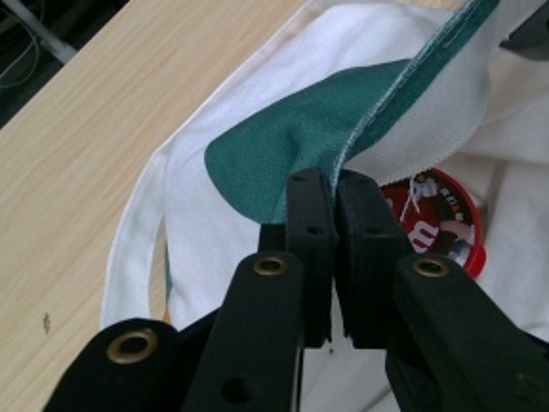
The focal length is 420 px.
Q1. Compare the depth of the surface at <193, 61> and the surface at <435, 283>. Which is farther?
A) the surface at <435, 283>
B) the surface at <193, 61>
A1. B)

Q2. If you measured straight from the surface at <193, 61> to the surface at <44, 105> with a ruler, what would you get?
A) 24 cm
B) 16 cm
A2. B)

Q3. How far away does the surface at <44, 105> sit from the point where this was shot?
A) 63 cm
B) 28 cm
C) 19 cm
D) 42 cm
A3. D)

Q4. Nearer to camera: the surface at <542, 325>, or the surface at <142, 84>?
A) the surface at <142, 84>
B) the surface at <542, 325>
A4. B)

